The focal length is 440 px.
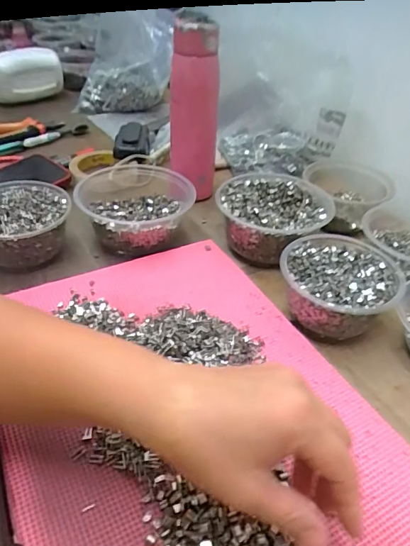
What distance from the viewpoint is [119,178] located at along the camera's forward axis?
0.604 metres

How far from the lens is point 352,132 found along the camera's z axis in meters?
0.649

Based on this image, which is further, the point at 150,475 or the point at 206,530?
the point at 150,475

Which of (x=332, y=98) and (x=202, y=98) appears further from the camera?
(x=332, y=98)

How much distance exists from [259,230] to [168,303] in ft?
0.415

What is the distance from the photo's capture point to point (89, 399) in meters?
0.236

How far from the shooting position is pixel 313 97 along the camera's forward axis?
2.087 ft

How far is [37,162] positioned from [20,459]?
47.3cm

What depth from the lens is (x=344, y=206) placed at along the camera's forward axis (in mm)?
585

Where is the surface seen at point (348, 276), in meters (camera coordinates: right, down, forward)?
(0.138, 0.004, 0.421)

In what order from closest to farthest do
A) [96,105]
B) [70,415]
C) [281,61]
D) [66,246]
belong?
[70,415] → [66,246] → [281,61] → [96,105]

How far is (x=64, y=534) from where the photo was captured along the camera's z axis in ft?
0.905

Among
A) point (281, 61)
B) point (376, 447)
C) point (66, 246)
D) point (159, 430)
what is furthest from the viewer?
point (281, 61)

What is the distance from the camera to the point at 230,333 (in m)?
0.394

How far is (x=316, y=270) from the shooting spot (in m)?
0.418

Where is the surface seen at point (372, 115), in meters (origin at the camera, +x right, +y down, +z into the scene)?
(0.243, -0.227, 0.632)

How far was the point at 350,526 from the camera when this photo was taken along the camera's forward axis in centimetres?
23.2

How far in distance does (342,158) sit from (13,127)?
1.732ft

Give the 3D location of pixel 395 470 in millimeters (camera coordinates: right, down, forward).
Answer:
(139, 145, 320)

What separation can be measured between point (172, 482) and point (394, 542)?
0.149m

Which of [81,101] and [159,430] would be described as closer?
[159,430]

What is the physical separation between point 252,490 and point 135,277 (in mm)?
284

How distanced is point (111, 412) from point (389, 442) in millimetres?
227
